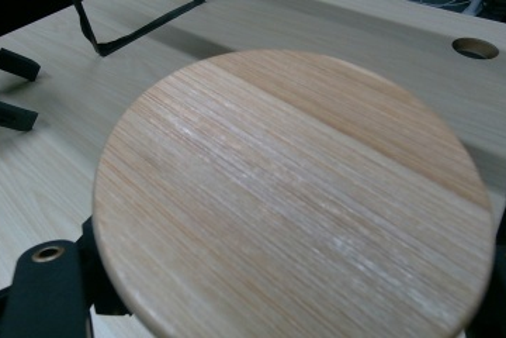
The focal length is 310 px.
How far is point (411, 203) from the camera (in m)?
0.068
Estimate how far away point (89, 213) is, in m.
0.250
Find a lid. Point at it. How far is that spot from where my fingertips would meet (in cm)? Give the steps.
Where the fingertips would meet: pixel (258, 186), depth ≈ 11.2 cm
Lid: pixel (288, 197), depth ≈ 6.9 cm
Ahead = object depth - fingertip depth = 6.9 - 11.2 = -4.3 cm
Right of the fingertips ≈ 0.3 cm
Down from the fingertips ≈ 0.0 cm
Total distance = √(ahead² + right² + down²) = √((-4.3)² + 0.3² + 0.0²) = 4.3 cm
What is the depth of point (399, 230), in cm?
6.4
